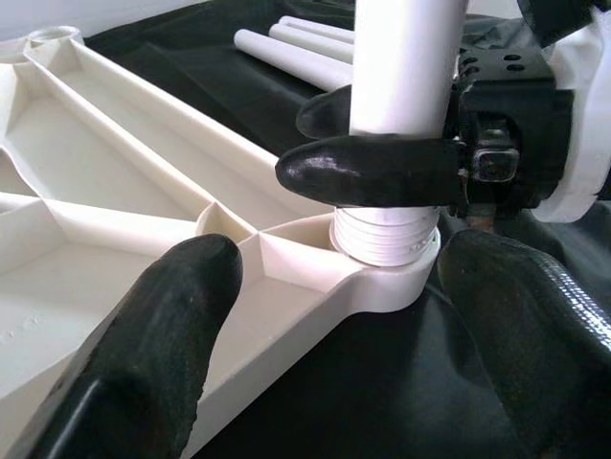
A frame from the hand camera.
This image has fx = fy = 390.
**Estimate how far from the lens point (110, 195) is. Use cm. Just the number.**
25.8

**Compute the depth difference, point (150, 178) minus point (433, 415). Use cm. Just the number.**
9.2

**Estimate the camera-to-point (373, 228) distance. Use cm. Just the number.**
16.0

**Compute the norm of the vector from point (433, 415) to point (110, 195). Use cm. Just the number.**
23.1

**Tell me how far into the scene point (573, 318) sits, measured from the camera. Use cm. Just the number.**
6.1

